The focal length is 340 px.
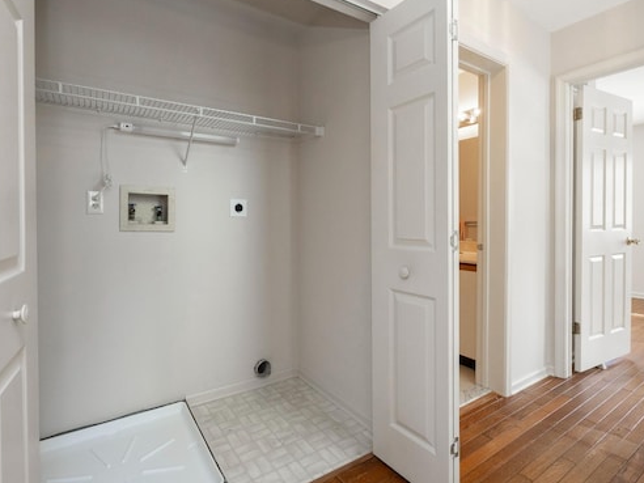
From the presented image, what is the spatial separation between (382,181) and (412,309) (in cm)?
59

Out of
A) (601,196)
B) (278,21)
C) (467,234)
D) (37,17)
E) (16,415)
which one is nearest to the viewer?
(16,415)

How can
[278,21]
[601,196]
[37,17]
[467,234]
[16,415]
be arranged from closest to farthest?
1. [16,415]
2. [37,17]
3. [278,21]
4. [601,196]
5. [467,234]

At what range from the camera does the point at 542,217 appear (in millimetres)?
2479

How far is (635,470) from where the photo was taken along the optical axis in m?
1.65

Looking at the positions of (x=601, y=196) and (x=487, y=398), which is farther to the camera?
(x=601, y=196)

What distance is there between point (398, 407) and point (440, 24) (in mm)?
1598

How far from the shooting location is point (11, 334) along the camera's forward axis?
0.80 m

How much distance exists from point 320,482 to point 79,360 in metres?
1.37

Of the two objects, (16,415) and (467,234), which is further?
(467,234)

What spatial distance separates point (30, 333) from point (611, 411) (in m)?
2.96

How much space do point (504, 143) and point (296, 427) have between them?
212 cm

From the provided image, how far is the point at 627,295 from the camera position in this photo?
9.37 feet

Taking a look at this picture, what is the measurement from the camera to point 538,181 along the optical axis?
244cm

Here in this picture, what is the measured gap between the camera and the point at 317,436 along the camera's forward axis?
1814mm

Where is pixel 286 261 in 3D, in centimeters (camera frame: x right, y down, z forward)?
(-27, 14, 243)

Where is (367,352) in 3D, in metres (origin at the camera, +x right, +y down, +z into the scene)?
(0.24, 0.62, 1.92)

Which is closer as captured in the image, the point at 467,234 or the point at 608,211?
the point at 608,211

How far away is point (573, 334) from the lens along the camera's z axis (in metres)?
2.60

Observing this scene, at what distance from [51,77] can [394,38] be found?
5.51 ft

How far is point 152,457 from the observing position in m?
1.59

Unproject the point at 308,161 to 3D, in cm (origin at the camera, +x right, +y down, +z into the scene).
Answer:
(-10, -55, 231)

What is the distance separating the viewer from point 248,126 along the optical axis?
79.4 inches
